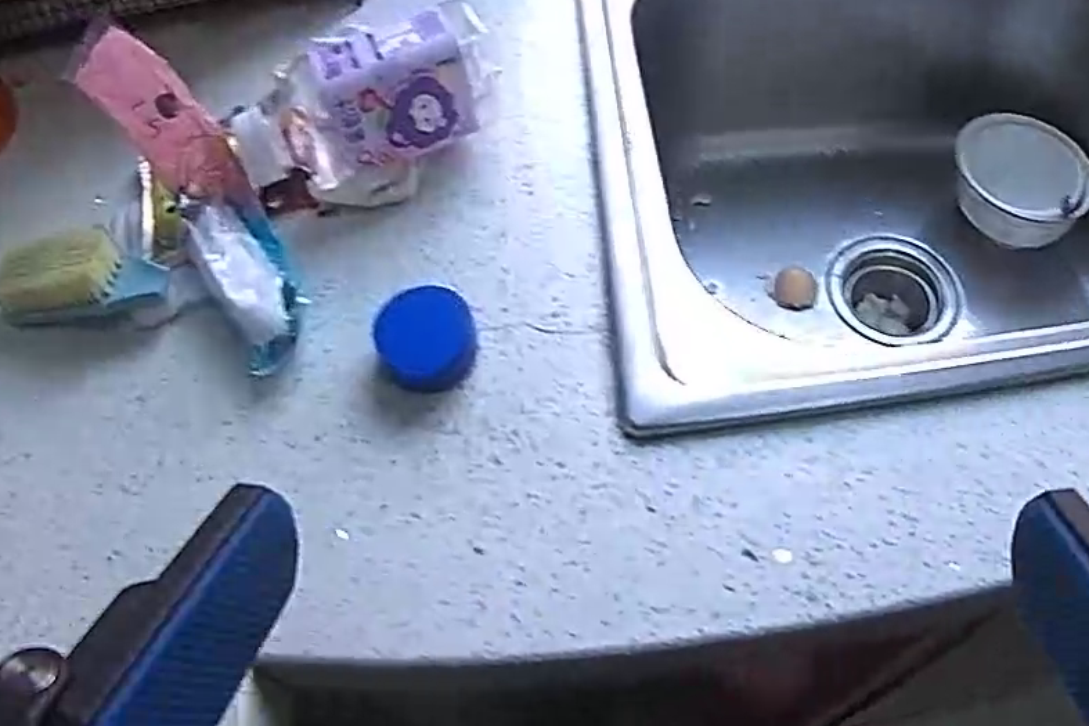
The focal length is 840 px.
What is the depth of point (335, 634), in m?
0.263
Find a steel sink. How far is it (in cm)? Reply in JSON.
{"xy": [927, 173], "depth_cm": 69.6}
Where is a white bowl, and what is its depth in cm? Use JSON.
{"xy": [1024, 177], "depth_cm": 62.0}
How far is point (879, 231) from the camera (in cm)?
65.7
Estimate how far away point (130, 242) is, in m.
0.373
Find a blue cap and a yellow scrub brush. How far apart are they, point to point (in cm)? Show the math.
Blue cap: at (425, 335), depth ~ 33.1 cm
Yellow scrub brush: at (54, 274), depth ~ 32.7 cm
Gap in the image plane ~ 19.3 cm
Depth gap = 33.1 - 32.7 = 0.4 cm
Total distance = sqrt(gap in the image plane**2 + depth gap**2) = sqrt(19.3**2 + 0.4**2) = 19.3 cm
